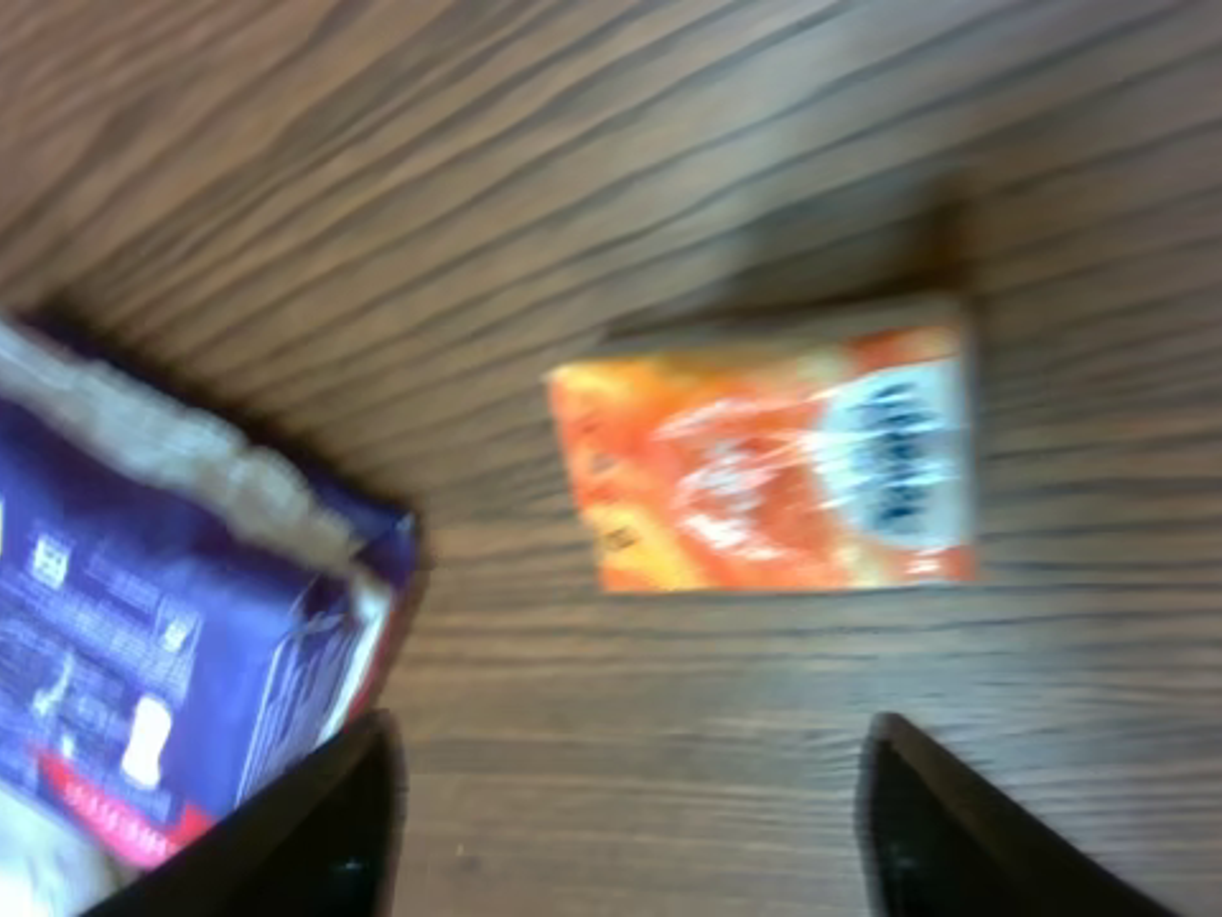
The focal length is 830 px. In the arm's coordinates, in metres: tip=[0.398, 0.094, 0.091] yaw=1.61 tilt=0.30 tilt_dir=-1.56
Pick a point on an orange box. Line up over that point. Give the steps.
Orange box: pixel (767, 447)
Where the gripper would land: (737, 496)
Error right in the image: about 0.005 m
Error up in the image: about 0.011 m
Image right, in the arm's axes = (cos(yaw), sin(yaw)) = (cos(1.61), sin(1.61)) = (-0.039, 0.999)
Image up, in the arm's axes = (-sin(yaw), cos(yaw)) = (-0.999, -0.039)
Move = error right * image right + error up * image up = 0.005 * (-0.039, 0.999) + 0.011 * (-0.999, -0.039) = (-0.011, 0.005) m
New position = tip + move = (0.398, 0.094) + (-0.011, 0.005) = (0.387, 0.099) m
Length of the move = sqrt((-0.011)^2 + 0.005^2) = 0.012 m
Lined up before the move (within 0.02 m)? 0.012 < 0.02, so yes
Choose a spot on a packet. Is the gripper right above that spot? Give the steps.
Packet: pixel (138, 597)
Where the gripper would land: (737, 496)
Error right in the image: about -0.127 m
Error up in the image: about -0.033 m
Image right, in the arm's axes = (cos(yaw), sin(yaw)) = (cos(1.61), sin(1.61)) = (-0.039, 0.999)
Image up, in the arm's axes = (-sin(yaw), cos(yaw)) = (-0.999, -0.039)
Move = error right * image right + error up * image up = -0.127 * (-0.039, 0.999) + (-0.033) * (-0.999, -0.039) = (0.038, -0.126) m
New position = tip + move = (0.398, 0.094) + (0.038, -0.126) = (0.436, -0.032) m
Length of the move = sqrt(0.038^2 + (-0.126)^2) = 0.132 m
Lined up (within 0.02 m)? 0.132 >= 0.02, so no
